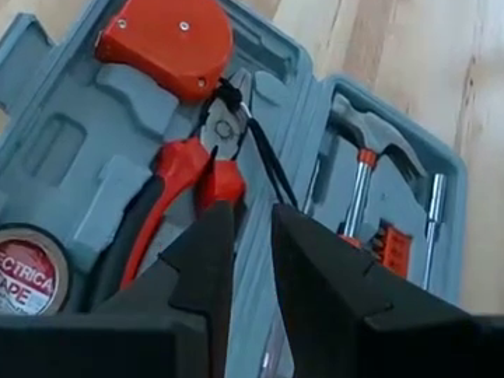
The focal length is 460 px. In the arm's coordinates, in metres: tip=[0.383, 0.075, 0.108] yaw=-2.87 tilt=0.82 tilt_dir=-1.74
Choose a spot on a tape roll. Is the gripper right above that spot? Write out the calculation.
Tape roll: pixel (9, 275)
Going straight down, the gripper lands at: (126, 269)
Error right in the picture ~ -0.050 m
Error up in the picture ~ -0.006 m
Picture right, in the arm's axes = (cos(yaw), sin(yaw)) = (cos(-2.87), sin(-2.87)) = (-0.963, -0.268)
Picture up, in the arm's axes = (-sin(yaw), cos(yaw)) = (0.268, -0.963)
Move = error right * picture right + error up * picture up = -0.050 * (-0.963, -0.268) + (-0.006) * (0.268, -0.963) = (0.047, 0.019) m
Target = tip + move = (0.383, 0.075) + (0.047, 0.019) = (0.430, 0.094) m
Distance to move = sqrt(0.047**2 + 0.019**2) = 0.051 m
Lined up (within 0.02 m)? 0.051 >= 0.02, so no
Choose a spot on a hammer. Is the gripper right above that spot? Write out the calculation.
Hammer: pixel (371, 160)
Going straight down, the gripper lands at: (126, 269)
Error right in the picture ~ 0.139 m
Error up in the picture ~ 0.067 m
Picture right, in the arm's axes = (cos(yaw), sin(yaw)) = (cos(-2.87), sin(-2.87)) = (-0.963, -0.268)
Picture up, in the arm's axes = (-sin(yaw), cos(yaw)) = (0.268, -0.963)
Move = error right * picture right + error up * picture up = 0.139 * (-0.963, -0.268) + 0.067 * (0.268, -0.963) = (-0.116, -0.102) m
Target = tip + move = (0.383, 0.075) + (-0.116, -0.102) = (0.267, -0.027) m
Distance to move = sqrt((-0.116)**2 + (-0.102)**2) = 0.154 m
Lined up (within 0.02 m)? 0.154 >= 0.02, so no
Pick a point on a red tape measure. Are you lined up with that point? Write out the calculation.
Red tape measure: pixel (170, 34)
Going straight down, the gripper lands at: (126, 269)
Error right in the picture ~ 0.006 m
Error up in the picture ~ 0.110 m
Picture right, in the arm's axes = (cos(yaw), sin(yaw)) = (cos(-2.87), sin(-2.87)) = (-0.963, -0.268)
Picture up, in the arm's axes = (-sin(yaw), cos(yaw)) = (0.268, -0.963)
Move = error right * picture right + error up * picture up = 0.006 * (-0.963, -0.268) + 0.110 * (0.268, -0.963) = (0.024, -0.108) m
Target = tip + move = (0.383, 0.075) + (0.024, -0.108) = (0.407, -0.033) m
Distance to move = sqrt(0.024**2 + (-0.108)**2) = 0.111 m
Lined up (within 0.02 m)? 0.111 >= 0.02, so no
